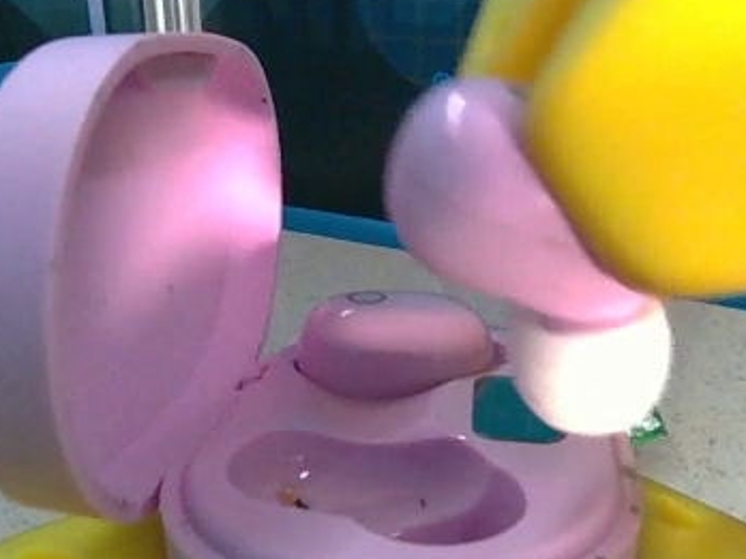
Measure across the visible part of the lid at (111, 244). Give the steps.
Physical span ≈ 3.4 cm
Endpoints: (87, 509), (130, 38)
Span in pixels = sqrt((130 - 87)^2 + (509 - 38)^2) = 473 px
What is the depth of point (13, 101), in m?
0.06
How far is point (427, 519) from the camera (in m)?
0.07
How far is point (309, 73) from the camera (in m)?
0.77
